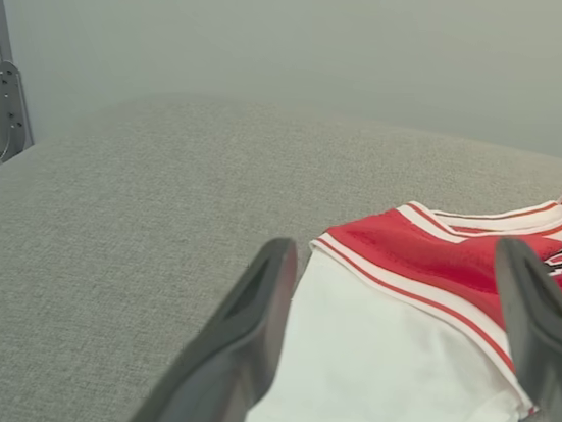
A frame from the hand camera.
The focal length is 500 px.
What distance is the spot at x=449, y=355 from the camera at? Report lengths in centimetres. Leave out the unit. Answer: 23.7
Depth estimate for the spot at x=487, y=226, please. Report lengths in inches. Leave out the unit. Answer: 13.3
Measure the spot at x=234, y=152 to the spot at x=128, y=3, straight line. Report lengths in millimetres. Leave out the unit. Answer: 549
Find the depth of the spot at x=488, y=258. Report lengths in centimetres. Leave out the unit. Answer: 26.1
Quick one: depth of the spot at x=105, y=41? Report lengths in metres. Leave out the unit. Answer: 0.895
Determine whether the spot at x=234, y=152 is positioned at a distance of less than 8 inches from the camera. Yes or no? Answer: No
